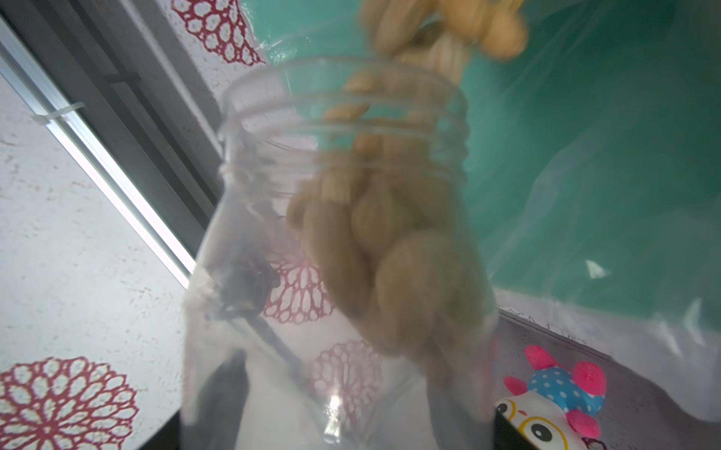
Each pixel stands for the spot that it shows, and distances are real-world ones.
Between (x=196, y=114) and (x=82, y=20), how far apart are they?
0.119m

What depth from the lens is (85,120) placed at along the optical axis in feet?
0.902

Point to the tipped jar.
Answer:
(273, 233)

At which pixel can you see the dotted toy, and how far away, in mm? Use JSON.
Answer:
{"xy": [562, 385], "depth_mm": 402}

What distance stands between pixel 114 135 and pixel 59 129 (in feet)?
0.188

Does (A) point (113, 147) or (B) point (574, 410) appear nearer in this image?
(A) point (113, 147)

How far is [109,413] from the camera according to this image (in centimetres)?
32.7

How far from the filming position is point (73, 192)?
296mm

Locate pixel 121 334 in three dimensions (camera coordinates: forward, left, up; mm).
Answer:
(328, 289, -138)

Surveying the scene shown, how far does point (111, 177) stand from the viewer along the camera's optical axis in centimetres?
29.8

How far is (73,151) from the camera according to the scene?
286mm

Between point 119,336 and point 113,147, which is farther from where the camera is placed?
point 119,336

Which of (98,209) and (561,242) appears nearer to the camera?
(561,242)

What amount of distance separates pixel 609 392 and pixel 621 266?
501 mm

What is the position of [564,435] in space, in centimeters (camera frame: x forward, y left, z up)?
(34.5, -30.4, -27.4)

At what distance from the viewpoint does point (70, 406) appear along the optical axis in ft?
1.002

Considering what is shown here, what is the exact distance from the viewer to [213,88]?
1.121 feet

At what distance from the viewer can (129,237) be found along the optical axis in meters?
0.327

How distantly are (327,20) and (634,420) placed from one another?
628 millimetres
